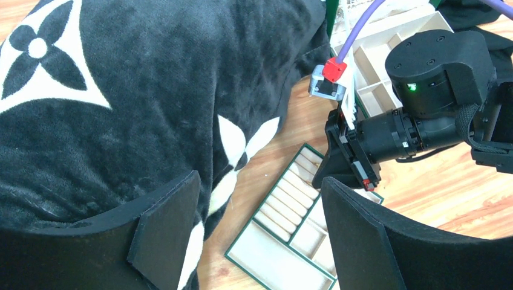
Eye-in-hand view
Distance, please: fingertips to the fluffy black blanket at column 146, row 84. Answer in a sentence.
From the end effector fingertips to the fluffy black blanket at column 146, row 84 it is 16.4 centimeters.
